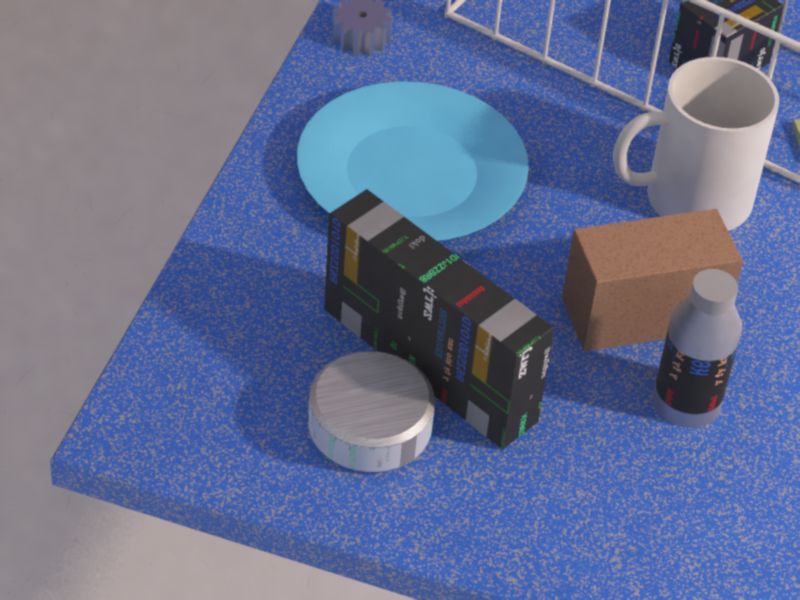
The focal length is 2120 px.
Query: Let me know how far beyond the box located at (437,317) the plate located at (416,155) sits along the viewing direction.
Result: About 0.7 ft
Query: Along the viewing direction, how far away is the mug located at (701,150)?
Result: About 5.1 ft
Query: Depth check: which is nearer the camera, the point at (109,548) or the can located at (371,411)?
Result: The can located at (371,411)
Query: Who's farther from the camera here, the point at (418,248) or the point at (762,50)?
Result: The point at (762,50)
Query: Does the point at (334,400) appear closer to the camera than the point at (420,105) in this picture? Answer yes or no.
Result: Yes
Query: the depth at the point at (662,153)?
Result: About 5.2 ft
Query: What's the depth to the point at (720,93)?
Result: About 5.3 ft
